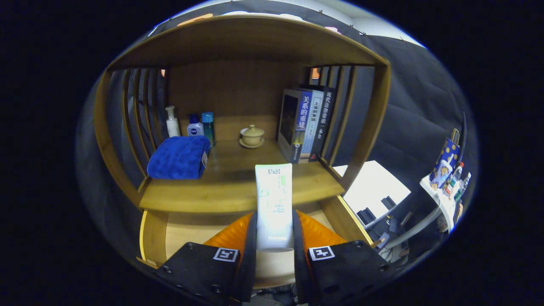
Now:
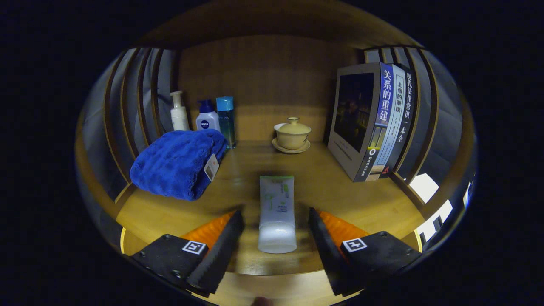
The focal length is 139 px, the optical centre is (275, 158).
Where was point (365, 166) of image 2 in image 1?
[295, 154]
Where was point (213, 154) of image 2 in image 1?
[204, 151]
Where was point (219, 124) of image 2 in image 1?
[203, 131]
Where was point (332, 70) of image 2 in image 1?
[282, 88]
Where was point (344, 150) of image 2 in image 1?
[284, 144]
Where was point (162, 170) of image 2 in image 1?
[178, 163]
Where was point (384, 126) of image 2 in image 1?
[303, 130]
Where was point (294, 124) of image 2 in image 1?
[253, 129]
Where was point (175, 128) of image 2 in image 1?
[170, 134]
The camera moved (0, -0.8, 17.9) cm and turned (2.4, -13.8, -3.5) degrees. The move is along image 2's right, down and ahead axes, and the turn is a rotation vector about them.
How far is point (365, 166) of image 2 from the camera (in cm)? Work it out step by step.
Same point in image 1: (295, 154)
Lens distortion: too large to triangulate
Depth ≈ 20.7 cm
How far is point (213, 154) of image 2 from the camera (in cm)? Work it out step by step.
Same point in image 1: (204, 151)
Lens distortion: too large to triangulate
Depth ≈ 23.2 cm
